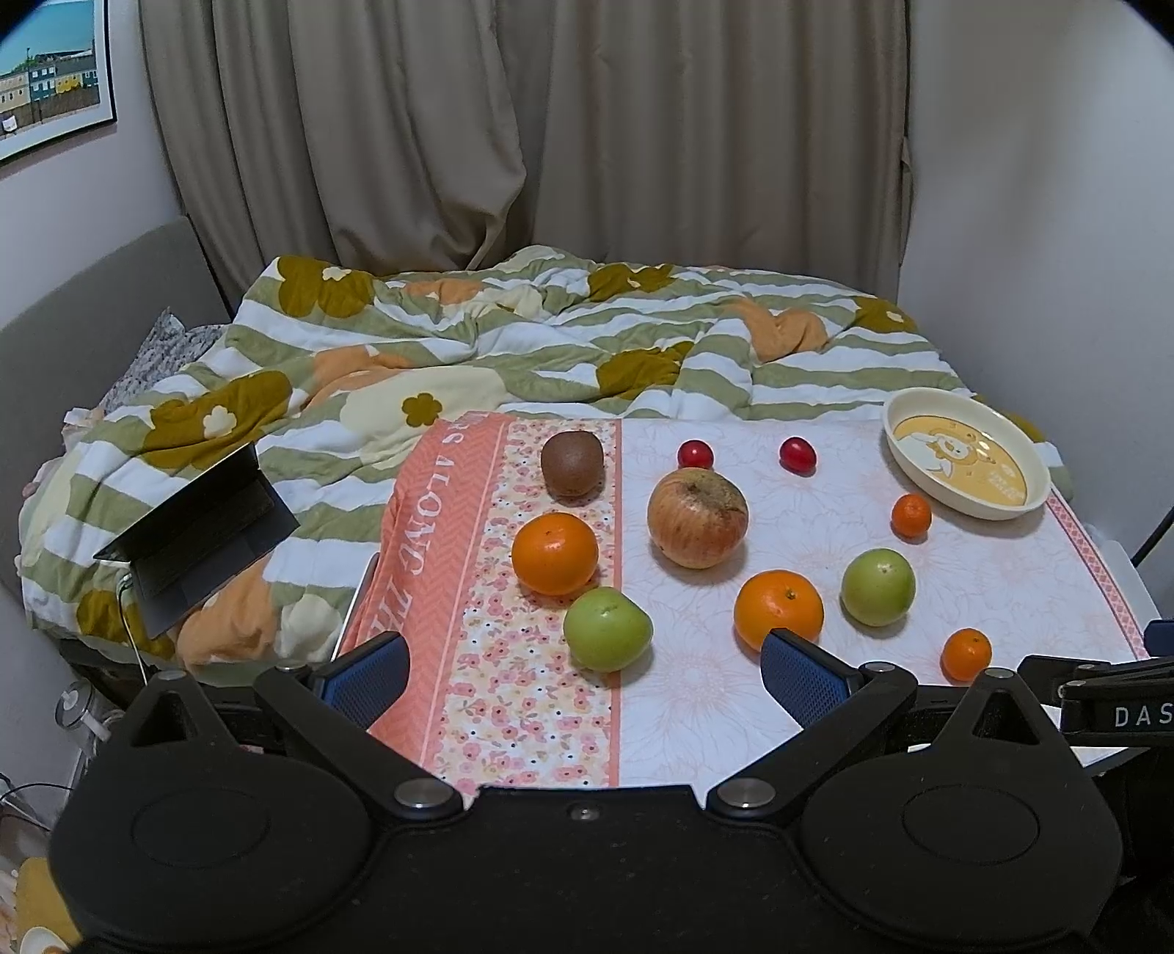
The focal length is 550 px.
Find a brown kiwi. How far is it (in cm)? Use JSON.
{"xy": [571, 463], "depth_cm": 44.2}
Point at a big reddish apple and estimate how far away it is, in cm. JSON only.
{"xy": [698, 518], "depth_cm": 35.6}
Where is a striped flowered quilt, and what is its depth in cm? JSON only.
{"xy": [514, 353], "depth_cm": 104.3}
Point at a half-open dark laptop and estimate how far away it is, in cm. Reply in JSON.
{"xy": [199, 536], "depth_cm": 70.4}
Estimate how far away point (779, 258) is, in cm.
148.1
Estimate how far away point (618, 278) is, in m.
1.287
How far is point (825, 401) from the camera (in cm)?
90.1
